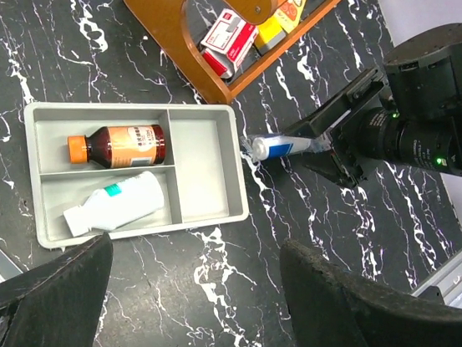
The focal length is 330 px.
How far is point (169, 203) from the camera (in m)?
0.395
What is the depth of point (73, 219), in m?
0.317
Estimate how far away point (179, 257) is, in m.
0.396
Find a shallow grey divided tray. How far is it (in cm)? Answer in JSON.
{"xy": [200, 179], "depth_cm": 41.7}
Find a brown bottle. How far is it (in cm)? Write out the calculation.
Position in the image: (114, 146)
Endpoints: (69, 148), (165, 145)
Apparent size = √((165 − 69)² + (148 − 145)²) = 96 px
Real size ≈ 9.8 cm
Distance from the camera = focal length × real size / apparent size = 330 × 9.8 / 96 = 33.7 cm
